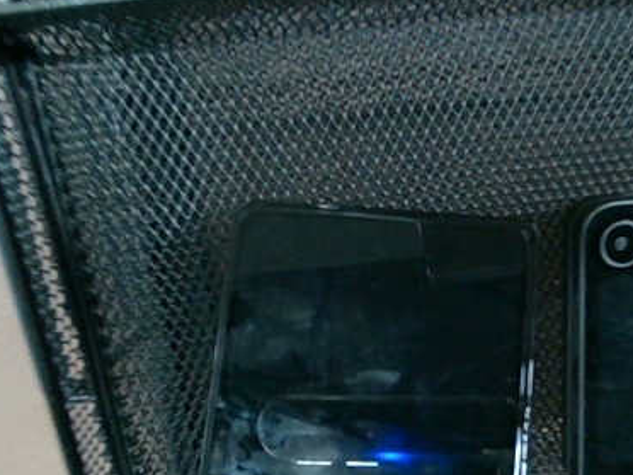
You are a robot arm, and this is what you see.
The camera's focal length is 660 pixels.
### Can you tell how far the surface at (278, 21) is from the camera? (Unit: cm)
15.3 cm

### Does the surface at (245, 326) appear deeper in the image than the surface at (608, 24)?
No

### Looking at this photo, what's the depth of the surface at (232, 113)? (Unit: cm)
29.3 cm

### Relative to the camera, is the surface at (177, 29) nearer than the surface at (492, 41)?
Yes

